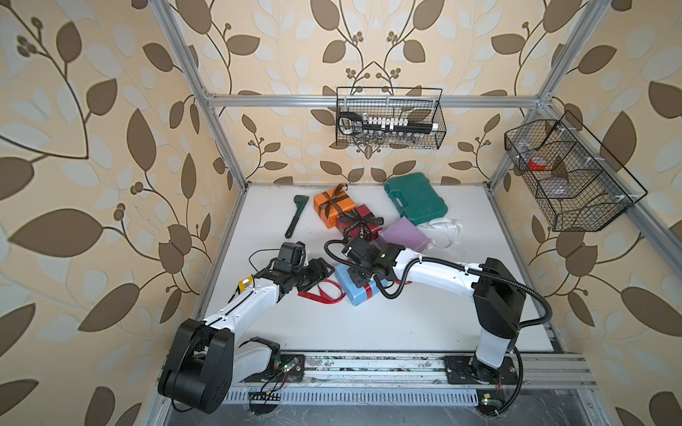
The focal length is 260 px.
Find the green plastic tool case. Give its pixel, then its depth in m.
(413, 195), 1.128 m
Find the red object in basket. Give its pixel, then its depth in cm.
(536, 163), 81.8 cm
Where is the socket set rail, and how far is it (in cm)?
(349, 123), 85.9 cm
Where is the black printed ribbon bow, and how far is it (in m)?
(347, 217), 0.999 m
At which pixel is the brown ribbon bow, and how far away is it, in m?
(338, 195), 1.085 m
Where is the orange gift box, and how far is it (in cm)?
(329, 203), 103.4 cm
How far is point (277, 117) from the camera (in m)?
0.999
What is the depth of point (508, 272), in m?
0.493
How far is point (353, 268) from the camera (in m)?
0.770
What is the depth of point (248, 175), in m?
1.233
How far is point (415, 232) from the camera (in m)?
0.968
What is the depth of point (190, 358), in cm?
45.4
